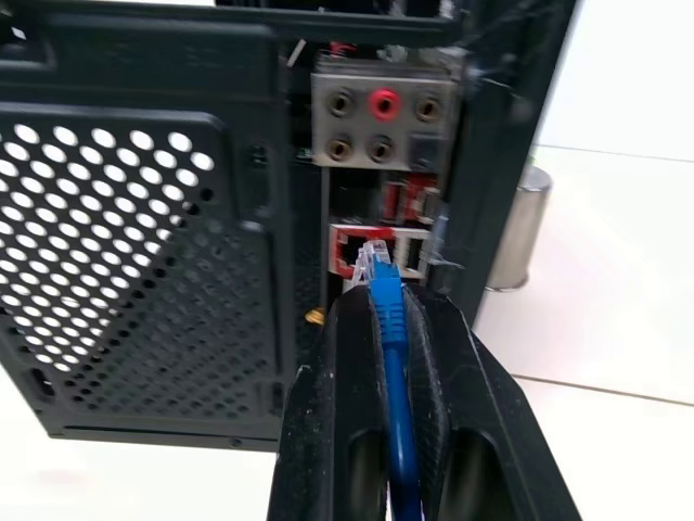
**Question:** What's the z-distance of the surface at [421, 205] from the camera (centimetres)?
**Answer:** Close to 14.1 cm.

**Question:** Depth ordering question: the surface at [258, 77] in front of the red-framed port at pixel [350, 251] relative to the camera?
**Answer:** yes

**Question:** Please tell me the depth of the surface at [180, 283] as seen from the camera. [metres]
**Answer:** Close to 0.155 m.

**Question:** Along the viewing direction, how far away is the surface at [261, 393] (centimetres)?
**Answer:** 19.6 cm.

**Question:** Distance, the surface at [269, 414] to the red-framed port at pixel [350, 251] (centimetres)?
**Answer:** Approximately 10.2 cm.

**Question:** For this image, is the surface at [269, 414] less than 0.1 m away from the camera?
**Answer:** no

